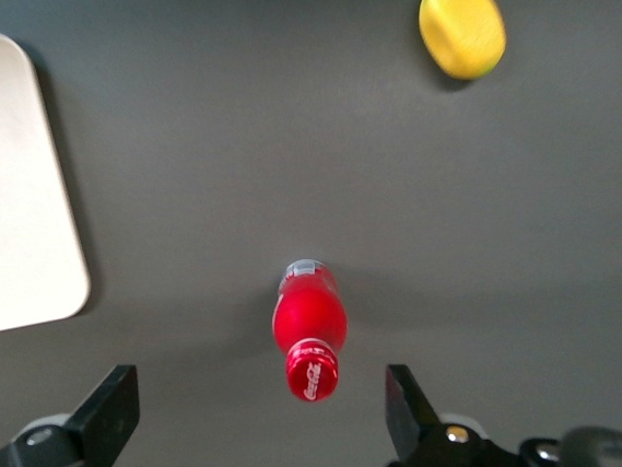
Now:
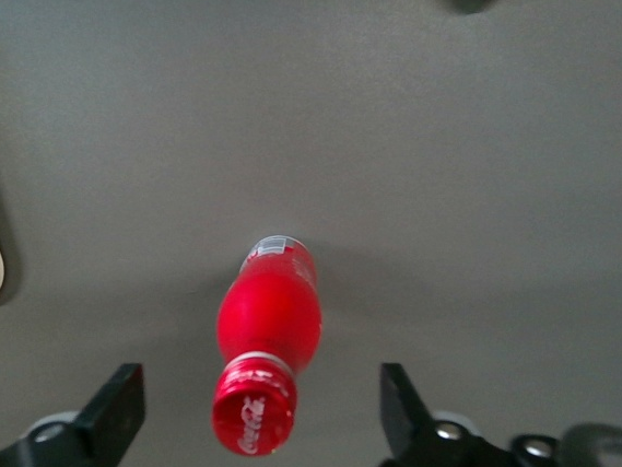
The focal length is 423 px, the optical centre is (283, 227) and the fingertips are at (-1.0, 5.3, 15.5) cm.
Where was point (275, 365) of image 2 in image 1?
[324, 345]
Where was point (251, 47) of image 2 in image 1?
[286, 114]
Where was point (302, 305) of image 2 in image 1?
[333, 310]
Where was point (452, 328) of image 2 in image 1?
[445, 332]
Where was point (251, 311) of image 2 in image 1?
[300, 314]
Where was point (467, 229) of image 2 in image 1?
[454, 253]
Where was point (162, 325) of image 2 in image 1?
[213, 330]
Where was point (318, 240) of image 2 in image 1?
[338, 263]
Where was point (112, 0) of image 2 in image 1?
[180, 78]
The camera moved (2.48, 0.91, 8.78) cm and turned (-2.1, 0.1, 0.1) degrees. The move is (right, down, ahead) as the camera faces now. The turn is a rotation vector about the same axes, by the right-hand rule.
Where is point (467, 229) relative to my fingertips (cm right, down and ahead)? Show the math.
In image 1: (454, 253)
Lens distortion: small
Corrected for the turn = (454, 253) rotated by (2.1, -0.1, -0.1) degrees = (453, 237)
Disparity in x = 453 - 467 = -14 px
Pixels from centre = 453 - 283 = 170 px
Depth = (focal length × move right - pixels from centre × move ahead) / disparity = (423 × 2.48 - 170 × 8.78) / (-14) = (1049.04 - 1492.6) / (-14) = -443.56 / (-14) = 31.7 cm
Right of the camera = (x - centre x) × depth / focal length = (467 - 283) × 31.7 / 423 = 13.8 cm
Down from the camera = (y - centre y) × depth / focal length = (229 - 227) × 31.7 / 423 = 0.1 cm
Offset = (right, down, depth) - fingertips = (13.8, 0.1, 31.7) - (-1.0, 5.3, 15.5) = (14.8, -5.2, 16.2) cm
Between the fingers? no
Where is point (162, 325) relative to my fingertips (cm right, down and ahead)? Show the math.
In image 1: (213, 330)
Lens distortion: small
Corrected for the turn = (213, 330) rotated by (2.1, -0.1, -0.1) degrees = (213, 314)
Disparity in x = 213 - 162 = 51 px
Pixels from centre = 213 - 283 = -70 px
Depth = (focal length × move right - pixels from centre × move ahead) / disparity = (423 × 2.48 - (-70) × 8.78) / 51 = (1049.04 - (-614.6)) / 51 = 1663.64 / 51 = 32.6 cm
Right of the camera = (x - centre x) × depth / focal length = (162 - 283) × 32.6 / 423 = -9.3 cm
Down from the camera = (y - centre y) × depth / focal length = (325 - 227) × 32.6 / 423 = 7.6 cm
Offset = (right, down, depth) - fingertips = (-9.3, 7.6, 32.6) - (-1.0, 5.3, 15.5) = (-8.3, 2.3, 17.1) cm
Between the fingers? no
